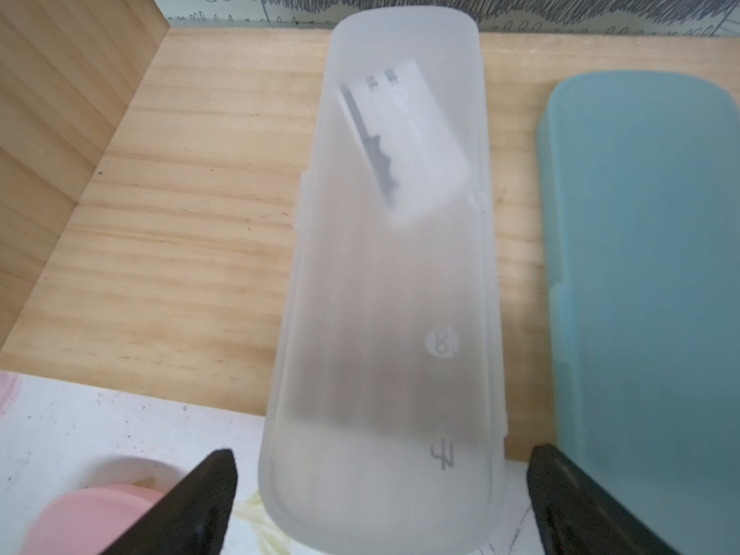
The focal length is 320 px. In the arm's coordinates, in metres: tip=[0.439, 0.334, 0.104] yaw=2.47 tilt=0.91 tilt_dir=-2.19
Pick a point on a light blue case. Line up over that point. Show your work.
Light blue case: at (701, 403)
Where the gripper would land: (383, 460)
Gap right in the picture ≈ 0.096 m
Gap up in the picture ≈ 0.016 m
Picture right, in the arm's axes = (cos(yaw), sin(yaw)) = (cos(2.47), sin(2.47)) = (-0.783, 0.622)
Picture up, in the arm's axes = (-sin(yaw), cos(yaw)) = (-0.622, -0.783)
Move = gap right × picture right + gap up × picture up = 0.096 × (-0.783, 0.622) + 0.016 × (-0.622, -0.783) = (-0.085, 0.047) m
New position = tip + move = (0.439, 0.334) + (-0.085, 0.047) = (0.354, 0.381) m
Distance to move = √((-0.085)² + 0.047²) = 0.097 m
Lined up to begin with (within 0.02 m)? 0.097 ≥ 0.02, so no
